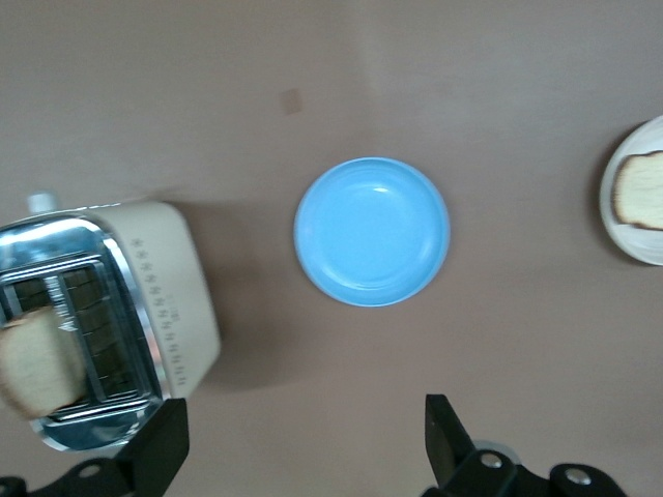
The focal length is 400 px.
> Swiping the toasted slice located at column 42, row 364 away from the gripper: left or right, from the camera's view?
Left
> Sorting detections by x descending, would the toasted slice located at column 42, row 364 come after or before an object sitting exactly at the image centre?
After
